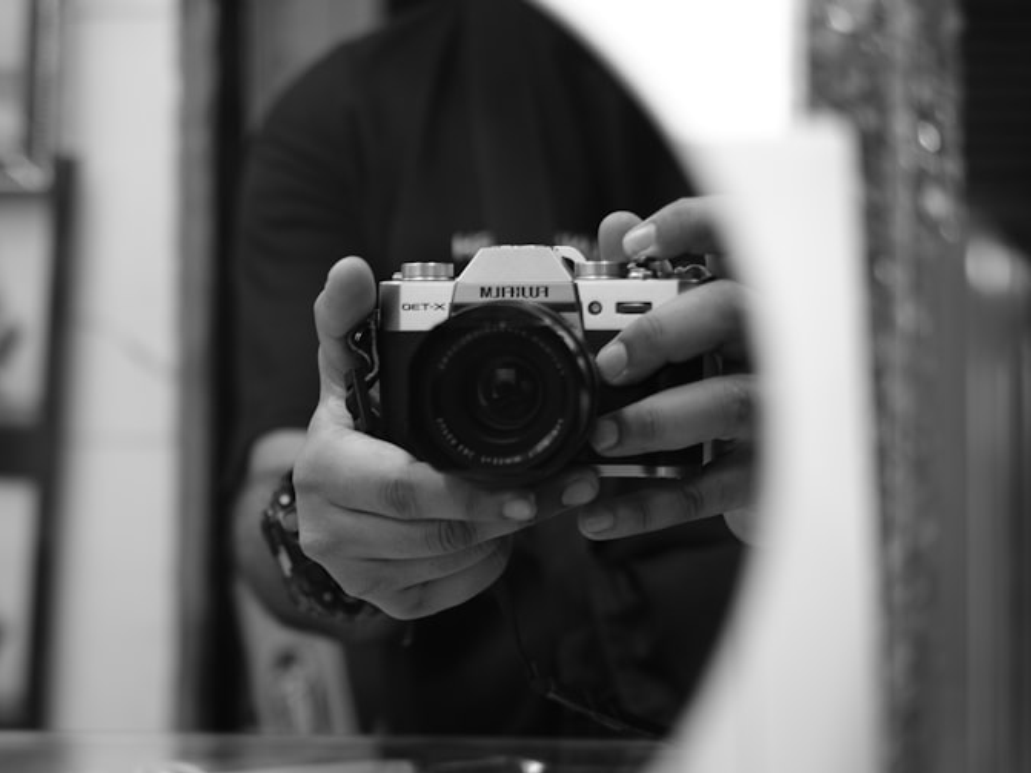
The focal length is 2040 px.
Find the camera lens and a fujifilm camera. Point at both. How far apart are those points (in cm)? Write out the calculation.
Camera lens: at (504, 392), depth ≈ 66.1 cm
Fujifilm camera: at (512, 363), depth ≈ 66.6 cm
Offset across the image ≈ 1.0 cm
Depth offset = 66.6 - 66.1 = 0.5 cm
Straight-line distance = √(offset across the image² + depth offset²) = √(1.0² + 0.5²) = 1.1 cm
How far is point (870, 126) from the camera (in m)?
0.64
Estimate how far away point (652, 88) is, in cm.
65.2
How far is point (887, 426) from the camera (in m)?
0.63
